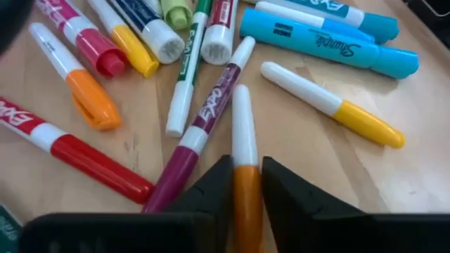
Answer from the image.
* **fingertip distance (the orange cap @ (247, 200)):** 20 millimeters
